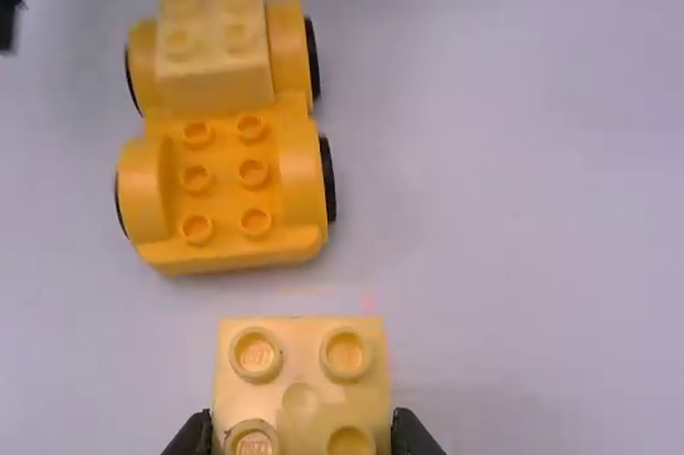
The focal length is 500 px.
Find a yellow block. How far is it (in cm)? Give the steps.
Pixel: (219, 192)
Endpoints: (118, 198), (322, 176)
Span in the image = √((322 − 118)² + (198 − 176)²) = 205 px
Physical span ≈ 5.4 cm
Distance from the camera = focal length × physical span ÷ span in the image = 500 × 5.4 ÷ 205 = 13.2 cm
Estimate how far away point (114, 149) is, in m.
0.174
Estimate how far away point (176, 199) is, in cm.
13.8
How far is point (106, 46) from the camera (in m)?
0.194
